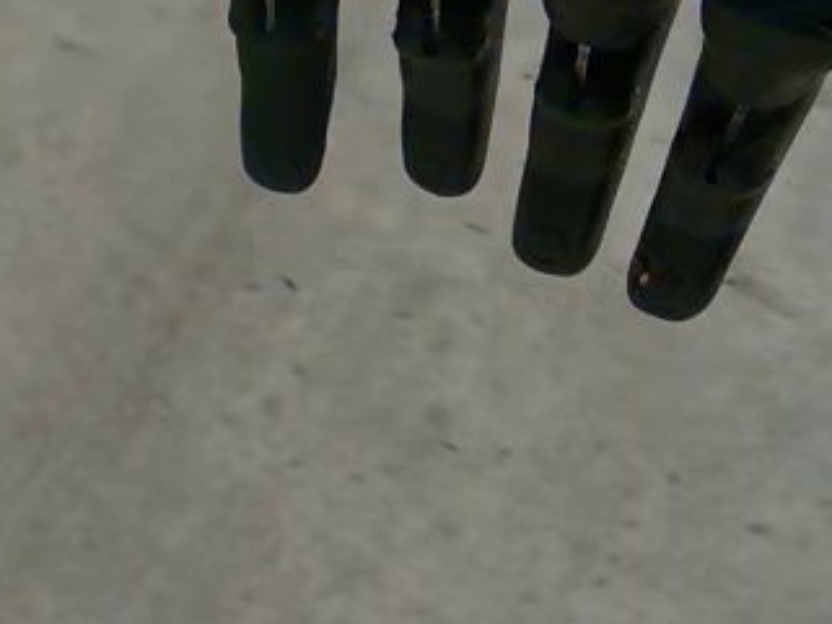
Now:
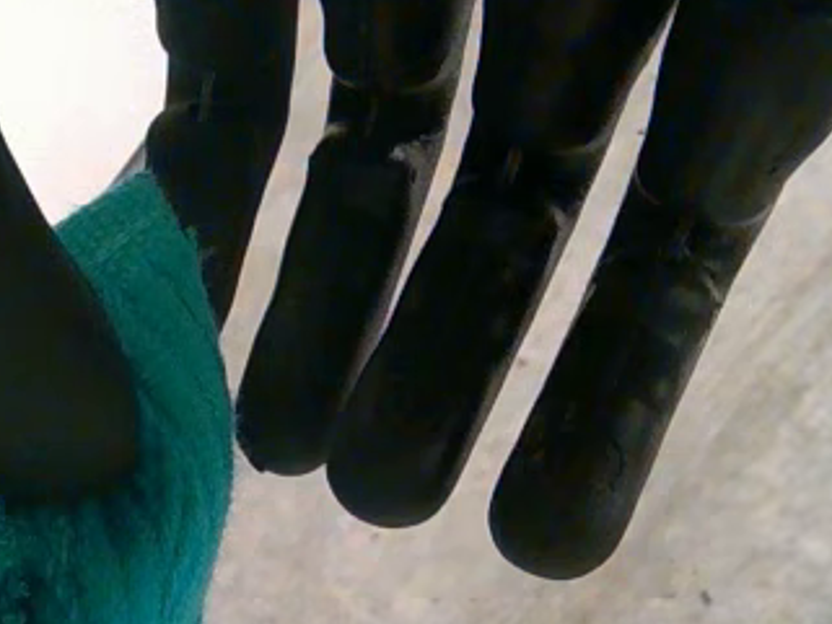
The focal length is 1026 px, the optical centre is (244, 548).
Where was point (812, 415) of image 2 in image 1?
[373, 80]
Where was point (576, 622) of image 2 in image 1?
[165, 328]
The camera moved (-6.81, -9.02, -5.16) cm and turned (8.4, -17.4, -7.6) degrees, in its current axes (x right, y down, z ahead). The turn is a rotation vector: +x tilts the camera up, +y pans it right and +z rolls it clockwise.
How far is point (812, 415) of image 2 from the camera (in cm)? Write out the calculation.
Same point in image 1: (373, 80)
Lens distortion: small
With the camera's turn undone = (373, 80) rotated by (-8.4, 17.4, 7.6) degrees = (751, 259)
Parallax in y = 259 - 415 = -156 px
Pixels from centre = 259 - 548 = -289 px
Depth = (focal length * move down - pixels from centre * move ahead) / parallax = (1026 * (-9.02) - (-289) * (-5.16)) / (-156) = (-9254.52 - 1491.24) / (-156) = -10745.76 / (-156) = 68.9 cm
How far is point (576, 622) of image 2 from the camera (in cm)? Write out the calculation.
Same point in image 1: (165, 328)
Lens distortion: small
With the camera's turn undone = (165, 328) rotated by (-8.4, 17.4, 7.6) degrees = (499, 491)
Parallax in y = 491 - 622 = -131 px
Pixels from centre = 491 - 548 = -57 px
Depth = (focal length * move down - pixels from centre * move ahead) / parallax = (1026 * (-9.02) - (-57) * (-5.16)) / (-131) = (-9254.52 - 294.12) / (-131) = -9548.64 / (-131) = 72.9 cm
